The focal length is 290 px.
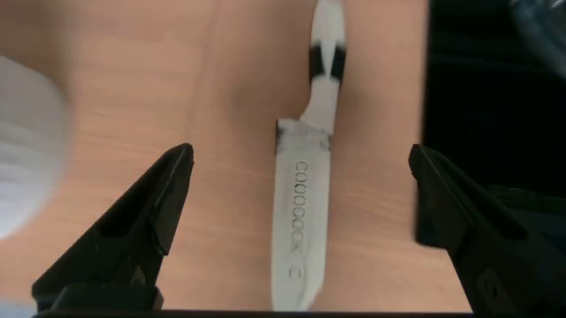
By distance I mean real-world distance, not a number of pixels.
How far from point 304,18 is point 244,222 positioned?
0.211 meters

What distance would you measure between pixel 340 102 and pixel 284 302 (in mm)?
178

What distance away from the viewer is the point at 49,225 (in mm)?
249

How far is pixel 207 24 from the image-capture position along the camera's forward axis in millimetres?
295

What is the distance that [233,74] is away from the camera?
0.918 feet

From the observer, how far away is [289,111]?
10.51 inches

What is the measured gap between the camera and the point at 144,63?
28.6cm

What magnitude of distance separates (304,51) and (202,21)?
111mm

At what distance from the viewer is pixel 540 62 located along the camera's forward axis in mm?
265

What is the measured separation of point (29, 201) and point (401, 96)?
1.111 feet

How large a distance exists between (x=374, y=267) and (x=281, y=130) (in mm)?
138

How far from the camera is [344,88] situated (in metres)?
0.269

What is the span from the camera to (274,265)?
22.9 cm

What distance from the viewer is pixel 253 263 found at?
9.32 inches

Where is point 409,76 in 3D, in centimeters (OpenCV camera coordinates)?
(12.2, -7.8, 27.0)

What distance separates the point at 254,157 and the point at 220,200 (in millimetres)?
47

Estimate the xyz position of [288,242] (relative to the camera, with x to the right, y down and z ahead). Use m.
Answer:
(0.006, 0.067, 0.229)

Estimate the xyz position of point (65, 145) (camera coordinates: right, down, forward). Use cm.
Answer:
(-20.0, -1.3, 26.3)
